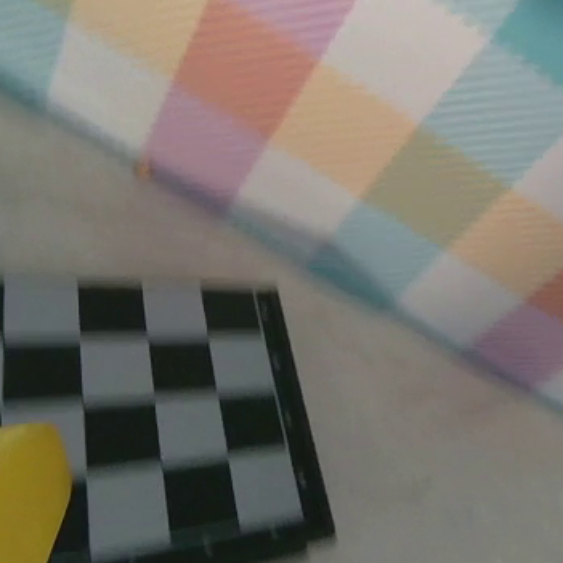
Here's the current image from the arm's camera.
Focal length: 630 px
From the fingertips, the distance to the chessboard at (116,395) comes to 32 cm.
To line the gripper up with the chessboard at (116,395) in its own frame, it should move 15 cm to the left and 18 cm down.
